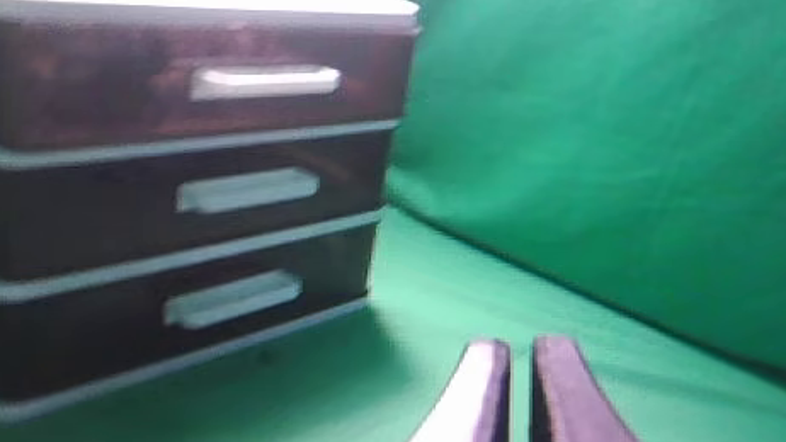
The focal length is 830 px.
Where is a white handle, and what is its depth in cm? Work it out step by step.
Pixel: (213, 82)
Opposite edges: (191, 83), (340, 80)
Size in the image = √((340 − 191)² + (83 − 80)²) = 149 px
Physical size ≈ 10.9 cm
Depth = focal length × physical size ÷ size in the image = 830 × 10.9 ÷ 149 = 60.7 cm
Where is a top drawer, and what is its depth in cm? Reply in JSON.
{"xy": [70, 84], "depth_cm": 50.6}
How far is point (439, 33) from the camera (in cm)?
93.7
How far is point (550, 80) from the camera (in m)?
0.866
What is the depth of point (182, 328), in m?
0.636
